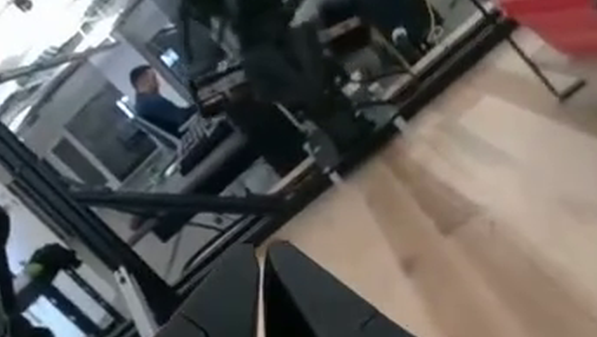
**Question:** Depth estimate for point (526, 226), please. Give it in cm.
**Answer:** around 42.8 centimetres

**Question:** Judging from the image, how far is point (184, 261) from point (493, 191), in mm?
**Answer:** around 544 millimetres

